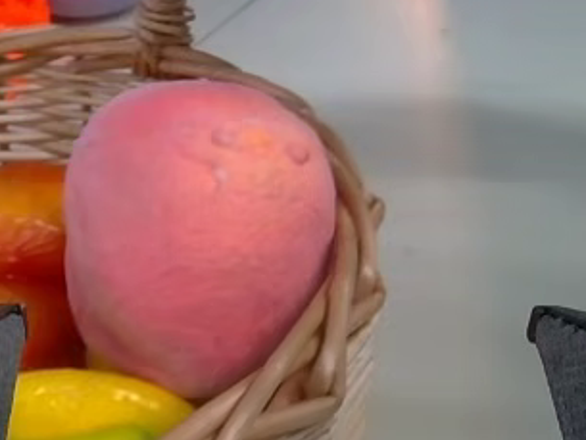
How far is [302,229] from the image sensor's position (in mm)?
164

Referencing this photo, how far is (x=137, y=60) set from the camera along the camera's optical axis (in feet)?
0.837

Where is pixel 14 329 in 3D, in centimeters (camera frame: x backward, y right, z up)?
(-9.8, -3.7, -1.5)

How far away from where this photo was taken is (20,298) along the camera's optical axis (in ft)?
0.723

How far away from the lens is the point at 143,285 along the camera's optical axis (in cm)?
16.0

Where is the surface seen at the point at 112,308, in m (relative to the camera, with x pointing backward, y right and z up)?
(-0.166, -0.040, -0.020)

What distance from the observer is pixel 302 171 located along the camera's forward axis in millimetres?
167

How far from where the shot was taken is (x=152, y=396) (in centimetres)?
16.4

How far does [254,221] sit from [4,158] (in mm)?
155

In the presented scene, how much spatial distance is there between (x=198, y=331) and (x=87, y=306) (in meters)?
0.030

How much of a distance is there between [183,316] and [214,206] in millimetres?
24

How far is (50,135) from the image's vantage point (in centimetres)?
27.5

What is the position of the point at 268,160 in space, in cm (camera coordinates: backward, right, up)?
(-16.4, -0.6, 1.2)

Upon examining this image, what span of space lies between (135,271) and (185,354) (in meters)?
0.021

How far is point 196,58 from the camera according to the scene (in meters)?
0.246

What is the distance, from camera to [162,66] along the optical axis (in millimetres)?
250
